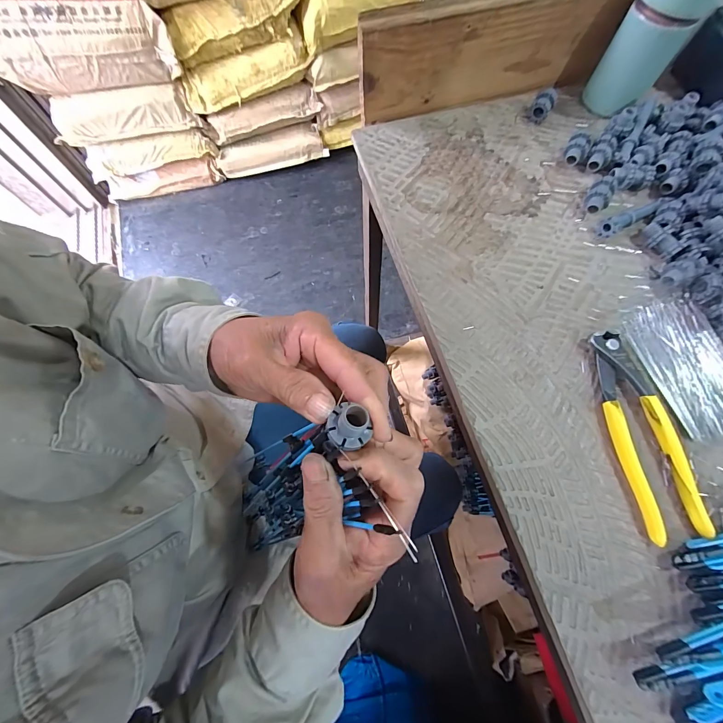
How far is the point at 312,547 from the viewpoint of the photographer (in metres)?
0.180

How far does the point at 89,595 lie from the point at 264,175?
4.800 ft

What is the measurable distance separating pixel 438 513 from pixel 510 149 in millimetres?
465

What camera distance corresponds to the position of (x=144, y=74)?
99.1 centimetres

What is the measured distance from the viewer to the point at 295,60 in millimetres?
1067

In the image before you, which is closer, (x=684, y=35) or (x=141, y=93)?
(x=684, y=35)

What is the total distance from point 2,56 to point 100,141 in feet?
0.808

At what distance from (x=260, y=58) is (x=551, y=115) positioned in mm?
1057

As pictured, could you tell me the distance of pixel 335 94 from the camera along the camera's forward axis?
1.177m

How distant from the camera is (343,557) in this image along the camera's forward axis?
0.185 metres

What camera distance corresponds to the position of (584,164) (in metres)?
0.373

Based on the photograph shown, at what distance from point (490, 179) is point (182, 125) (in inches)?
46.95

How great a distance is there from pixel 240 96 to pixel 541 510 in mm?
1391

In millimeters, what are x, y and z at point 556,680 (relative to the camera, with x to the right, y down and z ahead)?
(350, 573, 609)

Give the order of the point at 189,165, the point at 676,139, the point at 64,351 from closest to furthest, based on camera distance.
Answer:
the point at 64,351, the point at 676,139, the point at 189,165

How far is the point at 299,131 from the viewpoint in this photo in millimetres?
1253

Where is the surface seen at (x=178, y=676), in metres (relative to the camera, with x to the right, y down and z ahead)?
(-0.176, 0.302, 0.327)

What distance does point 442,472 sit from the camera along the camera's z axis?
1.641 feet

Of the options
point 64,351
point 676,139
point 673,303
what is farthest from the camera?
point 676,139

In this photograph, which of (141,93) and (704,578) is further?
(141,93)

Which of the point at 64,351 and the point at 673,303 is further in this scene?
the point at 673,303

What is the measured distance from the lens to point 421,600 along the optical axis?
86.9cm

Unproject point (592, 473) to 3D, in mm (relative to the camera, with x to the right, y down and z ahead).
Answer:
(184, 89, 271)
